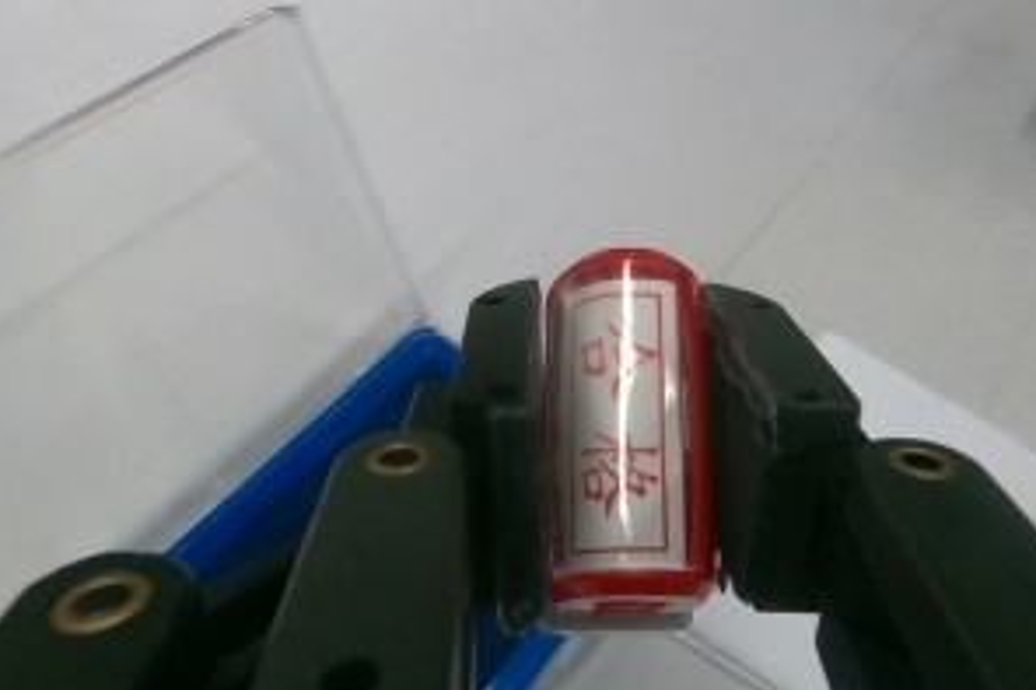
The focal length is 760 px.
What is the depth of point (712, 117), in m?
0.292
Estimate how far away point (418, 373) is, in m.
0.202
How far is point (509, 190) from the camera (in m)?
0.260
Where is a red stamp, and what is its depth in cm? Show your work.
Position in the image: (624, 429)
Edge pixels: (627, 625), (632, 250)
Apparent size = sqrt((632 - 627)^2 + (625 - 250)^2) = 375 px
Real size: about 5.1 cm
Depth = focal length * real size / apparent size = 760 * 5.1 / 375 = 10.3 cm
